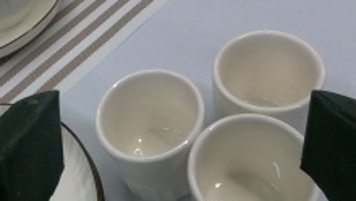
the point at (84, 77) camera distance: 31.1 centimetres.
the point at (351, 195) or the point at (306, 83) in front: The point at (351, 195).
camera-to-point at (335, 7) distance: 33.1 centimetres.
